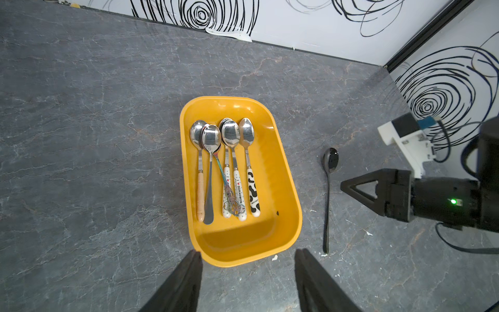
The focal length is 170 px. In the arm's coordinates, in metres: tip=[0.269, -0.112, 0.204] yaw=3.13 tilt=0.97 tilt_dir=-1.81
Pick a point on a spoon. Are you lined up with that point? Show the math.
Spoon: pixel (327, 195)
Where the gripper would land, going straight down: (207, 253)
Error right in the picture ≈ 0.245 m
Error up in the picture ≈ 0.103 m
Picture right, in the arm's axes = (cos(yaw), sin(yaw)) = (cos(3.13), sin(3.13)) = (-1.000, 0.012)
Picture up, in the arm's axes = (-sin(yaw), cos(yaw)) = (-0.012, -1.000)
Move = error right * picture right + error up * picture up = 0.245 * (-1.000, 0.012) + 0.103 * (-0.012, -1.000) = (-0.246, -0.100) m
Target = tip + move = (0.269, -0.112) + (-0.246, -0.100) = (0.023, -0.212) m
Length of the move = sqrt((-0.246)^2 + (-0.100)^2) = 0.266 m
Lined up (within 0.02 m)? 0.266 >= 0.02, so no
